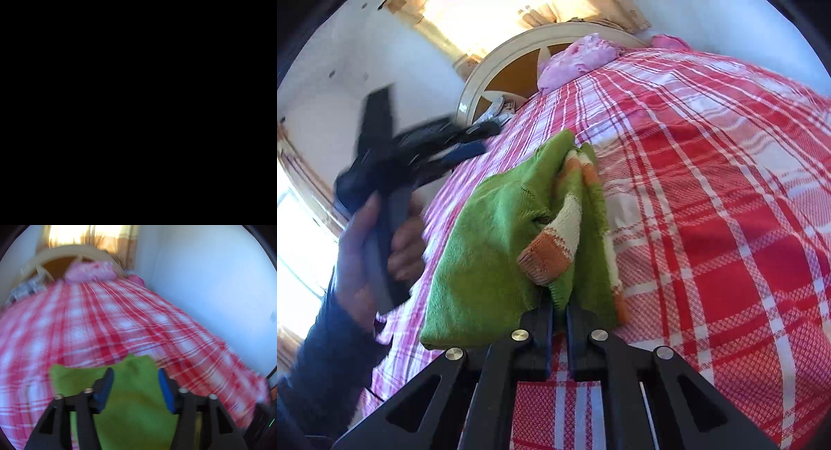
What's the camera depth reading for the orange-and-cream cuff at (x=550, y=250)?
(A) 3 inches (B) 4 inches (C) 7 inches (D) 10 inches
(B)
What's the as-the-crow-flies distance from pixel (x=499, y=68) to the orange-and-cream cuff at (x=550, y=250)?
(A) 179 inches (B) 288 inches (C) 69 inches (D) 111 inches
(C)
Range to pixel (x=693, y=137)?
(A) 12 inches (B) 7 inches (C) 40 inches (D) 22 inches
(B)
